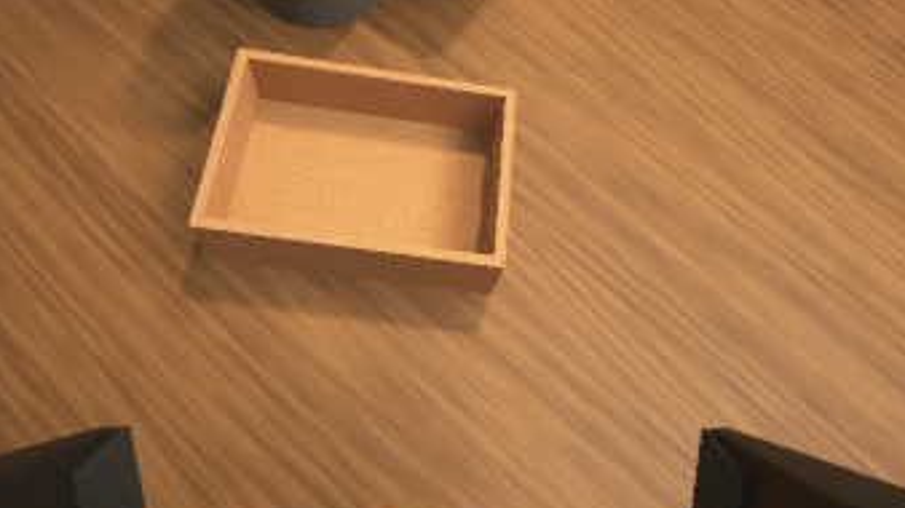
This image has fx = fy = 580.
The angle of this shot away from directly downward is 25°.
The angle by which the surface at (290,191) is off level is 0°.
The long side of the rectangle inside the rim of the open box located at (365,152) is 8.5 cm.
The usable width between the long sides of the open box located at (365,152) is 5.8 cm.
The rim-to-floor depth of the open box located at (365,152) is 2.0 cm.
